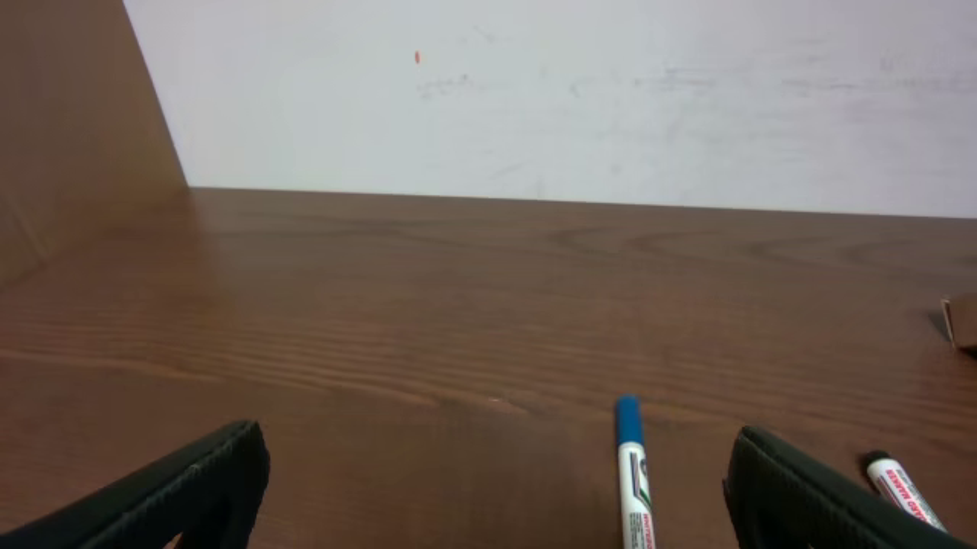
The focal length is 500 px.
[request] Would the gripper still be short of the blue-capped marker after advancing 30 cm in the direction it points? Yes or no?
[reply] No
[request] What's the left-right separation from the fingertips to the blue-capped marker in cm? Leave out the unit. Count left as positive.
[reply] -7.3
